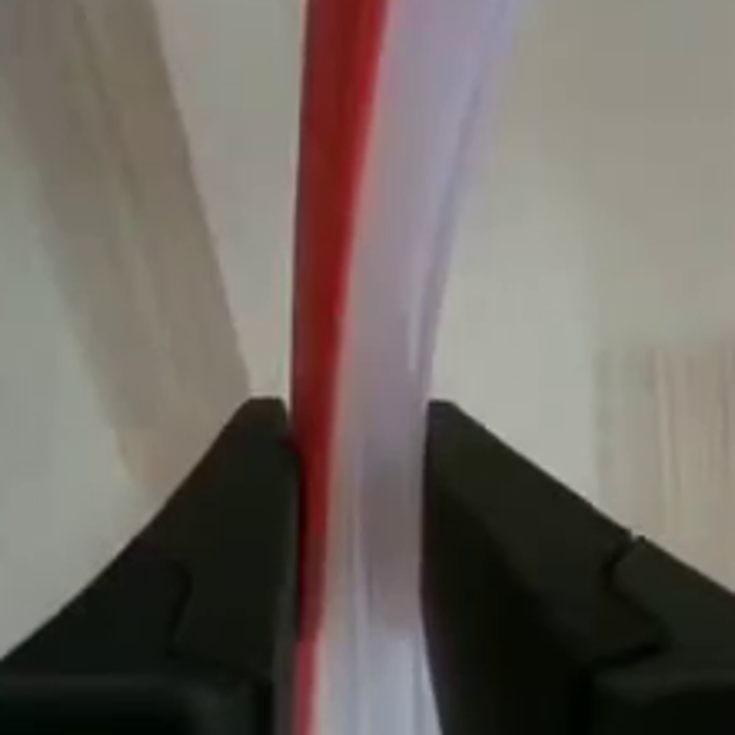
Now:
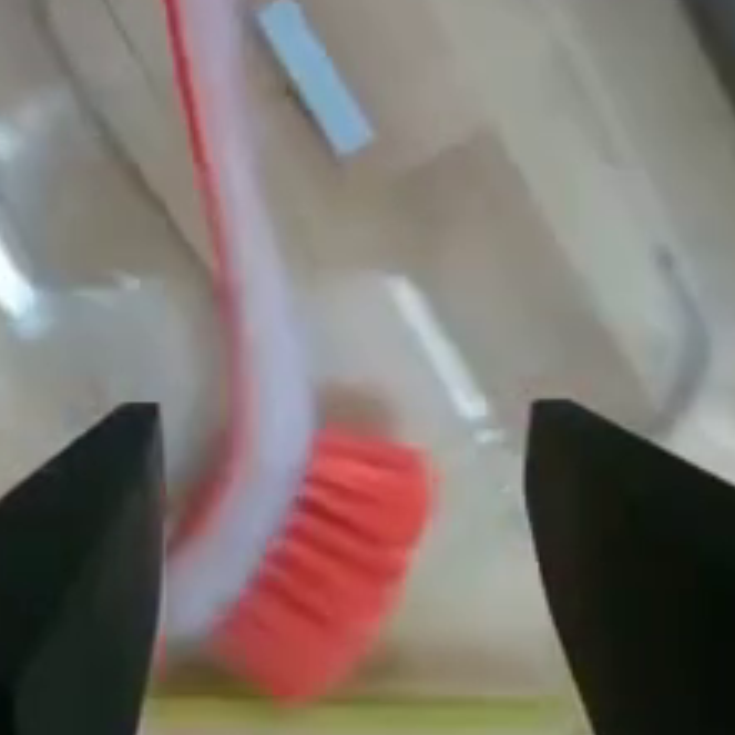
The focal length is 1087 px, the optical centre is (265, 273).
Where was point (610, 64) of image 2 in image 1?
out of view
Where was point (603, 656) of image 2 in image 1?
on the gripper
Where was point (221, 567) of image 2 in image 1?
out of view
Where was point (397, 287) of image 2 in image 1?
out of view
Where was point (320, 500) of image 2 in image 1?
out of view
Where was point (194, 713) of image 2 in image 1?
out of view
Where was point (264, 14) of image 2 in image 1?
out of view
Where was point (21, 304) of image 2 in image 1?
out of view
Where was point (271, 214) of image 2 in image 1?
out of view
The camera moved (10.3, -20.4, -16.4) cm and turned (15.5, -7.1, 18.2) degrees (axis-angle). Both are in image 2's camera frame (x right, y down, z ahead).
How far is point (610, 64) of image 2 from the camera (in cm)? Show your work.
In image 1: out of view, so can't triangulate
Depth by eye ≈ 25.2 cm
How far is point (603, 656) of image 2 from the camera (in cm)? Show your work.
In image 1: it moves with the camera, so can't triangulate
Depth by eye ≈ 8.8 cm
